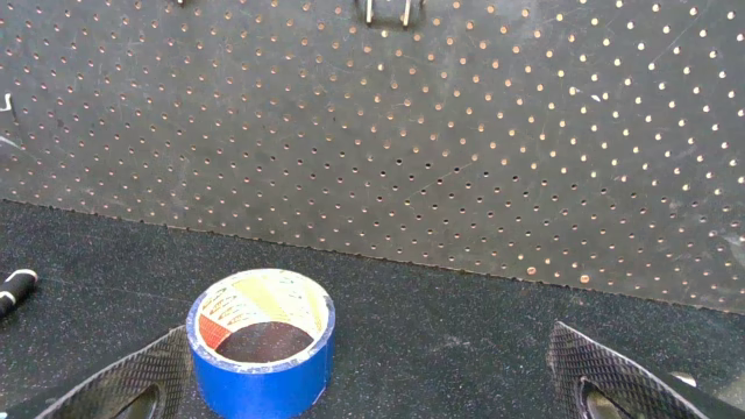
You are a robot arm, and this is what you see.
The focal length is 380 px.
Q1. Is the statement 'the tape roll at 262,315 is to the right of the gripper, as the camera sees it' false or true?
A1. false

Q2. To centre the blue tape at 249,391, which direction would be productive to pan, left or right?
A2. left

